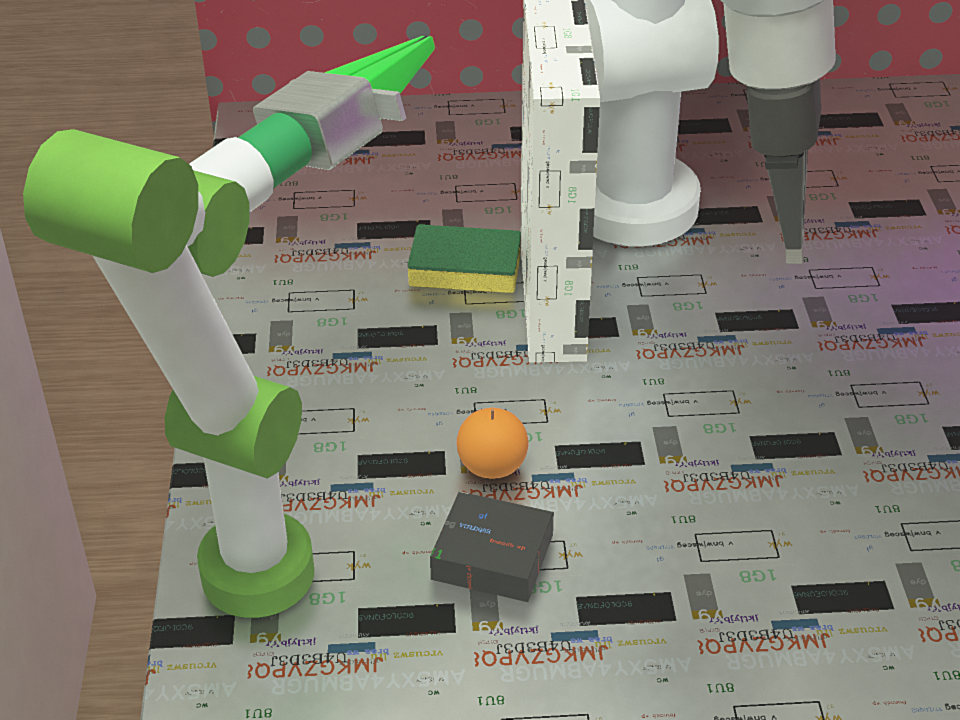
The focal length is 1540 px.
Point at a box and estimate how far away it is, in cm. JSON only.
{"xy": [492, 546], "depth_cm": 121.5}
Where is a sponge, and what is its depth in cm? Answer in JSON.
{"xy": [464, 258], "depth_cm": 149.9}
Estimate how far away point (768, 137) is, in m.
1.081
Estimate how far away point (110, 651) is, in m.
2.264
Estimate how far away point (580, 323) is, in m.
1.394
